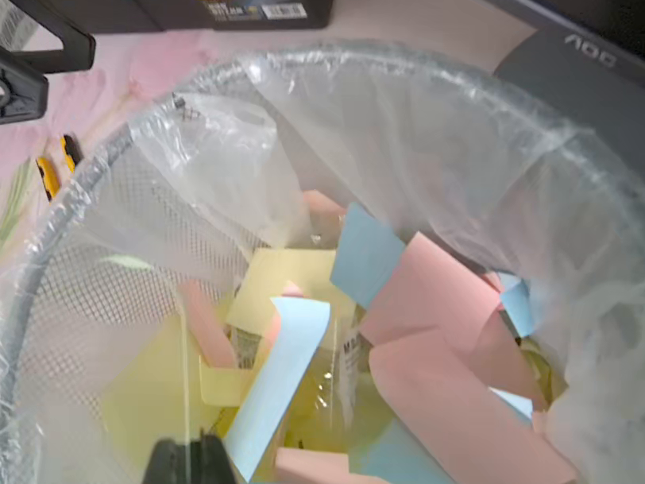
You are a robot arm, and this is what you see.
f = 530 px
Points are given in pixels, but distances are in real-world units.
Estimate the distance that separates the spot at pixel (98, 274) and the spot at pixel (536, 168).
7.3 in.

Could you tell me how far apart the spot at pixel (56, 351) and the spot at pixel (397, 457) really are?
6.0 in.

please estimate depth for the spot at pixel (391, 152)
9.7 in.

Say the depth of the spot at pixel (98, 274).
9.7 in.

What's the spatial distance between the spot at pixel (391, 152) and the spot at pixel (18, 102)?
6.2 in.

